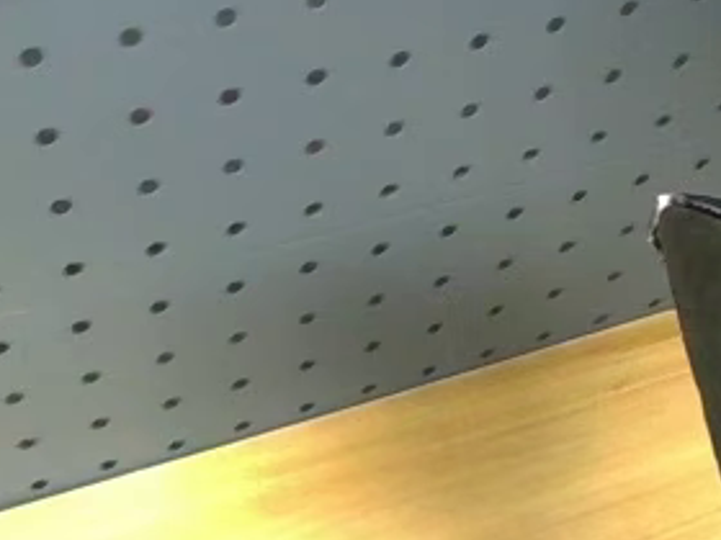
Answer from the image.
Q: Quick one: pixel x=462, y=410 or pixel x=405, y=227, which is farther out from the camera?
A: Looks like pixel x=462, y=410.
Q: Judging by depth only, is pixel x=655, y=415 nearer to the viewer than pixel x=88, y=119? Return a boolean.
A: False
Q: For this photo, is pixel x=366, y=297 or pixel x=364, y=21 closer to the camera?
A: Should be pixel x=364, y=21.
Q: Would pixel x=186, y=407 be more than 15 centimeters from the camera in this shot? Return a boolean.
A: True
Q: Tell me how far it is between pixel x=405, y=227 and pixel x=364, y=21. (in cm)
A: 8.2 centimeters
